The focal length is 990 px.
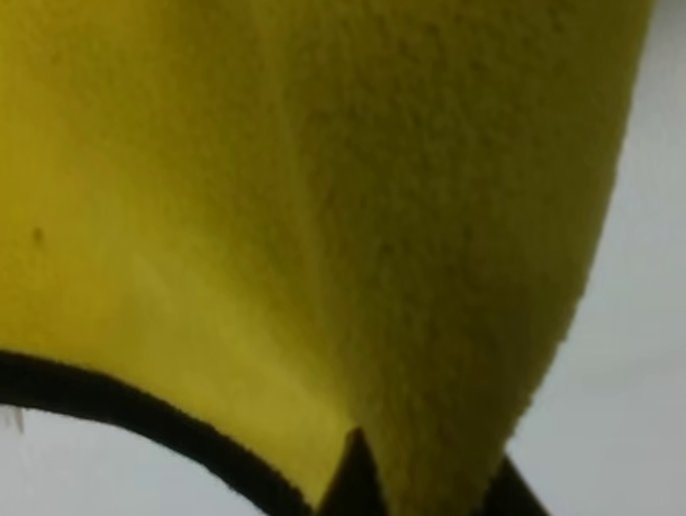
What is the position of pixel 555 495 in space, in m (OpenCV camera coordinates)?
(0.054, 0.060, 0.252)

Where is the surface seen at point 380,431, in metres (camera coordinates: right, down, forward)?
(0.004, 0.018, 0.105)

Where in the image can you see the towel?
[339, 156]

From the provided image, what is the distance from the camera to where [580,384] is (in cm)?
24.0

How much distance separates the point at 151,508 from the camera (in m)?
0.266

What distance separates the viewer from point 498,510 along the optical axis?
0.325ft

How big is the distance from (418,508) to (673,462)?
0.162 meters

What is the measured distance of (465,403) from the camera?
0.337 feet

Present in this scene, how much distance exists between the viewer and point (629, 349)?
23.5 cm

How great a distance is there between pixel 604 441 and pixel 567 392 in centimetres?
1.6

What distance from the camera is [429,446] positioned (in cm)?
10.2

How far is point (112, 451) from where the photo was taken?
0.262 meters

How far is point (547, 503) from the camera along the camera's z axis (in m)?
0.253
